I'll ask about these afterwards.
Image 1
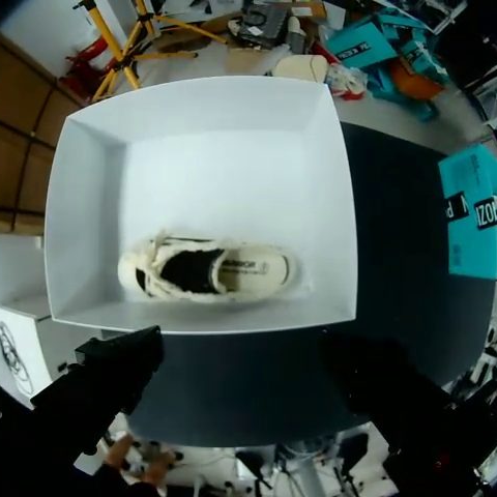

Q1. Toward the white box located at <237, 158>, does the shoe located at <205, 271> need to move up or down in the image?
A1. up

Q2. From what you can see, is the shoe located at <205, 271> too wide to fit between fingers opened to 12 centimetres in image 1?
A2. no

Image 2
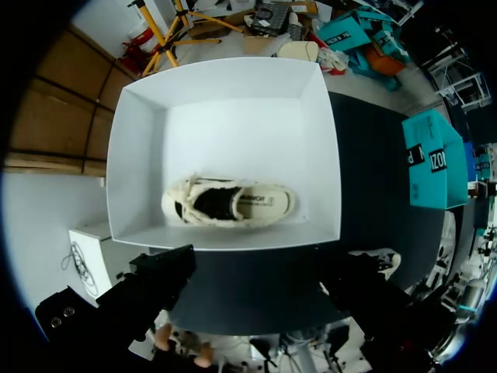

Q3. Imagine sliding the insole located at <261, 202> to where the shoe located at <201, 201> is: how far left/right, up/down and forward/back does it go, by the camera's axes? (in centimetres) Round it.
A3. left 11, up 0, back 3

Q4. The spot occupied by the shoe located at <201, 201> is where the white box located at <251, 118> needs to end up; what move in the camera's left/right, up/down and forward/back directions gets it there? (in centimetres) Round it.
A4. left 9, down 18, back 6

